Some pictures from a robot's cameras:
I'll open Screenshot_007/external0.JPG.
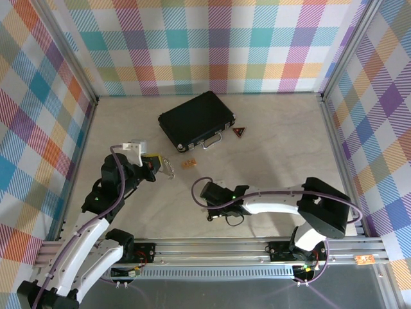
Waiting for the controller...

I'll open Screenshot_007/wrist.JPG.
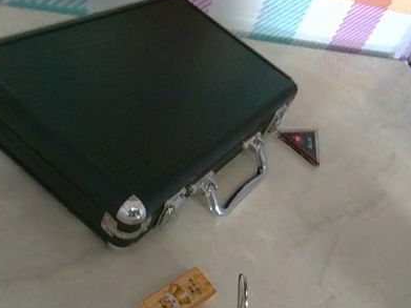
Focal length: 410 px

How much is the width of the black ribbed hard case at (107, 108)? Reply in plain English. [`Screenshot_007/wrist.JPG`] For the black ribbed hard case at (107, 108), the width is 24.2 cm.
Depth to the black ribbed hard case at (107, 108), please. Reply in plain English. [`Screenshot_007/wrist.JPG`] The camera sees the black ribbed hard case at (107, 108) at a depth of 34.5 cm.
